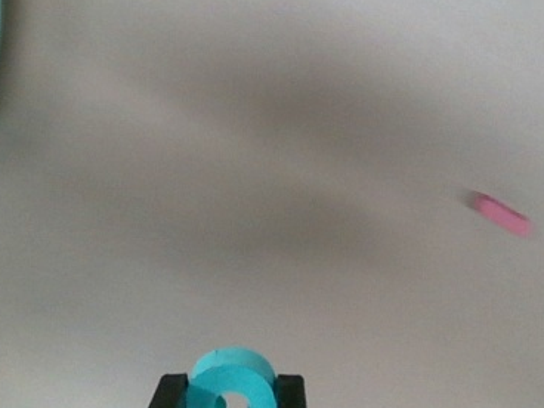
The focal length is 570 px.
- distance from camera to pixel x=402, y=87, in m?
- Approximately 0.260 m
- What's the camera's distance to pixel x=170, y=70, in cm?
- Approximately 26.6 cm
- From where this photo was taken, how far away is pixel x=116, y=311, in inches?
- Approximately 12.8 in
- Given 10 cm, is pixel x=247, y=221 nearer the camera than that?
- No
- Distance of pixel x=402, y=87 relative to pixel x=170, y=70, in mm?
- Approximately 107 mm
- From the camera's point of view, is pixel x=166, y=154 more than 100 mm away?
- Yes
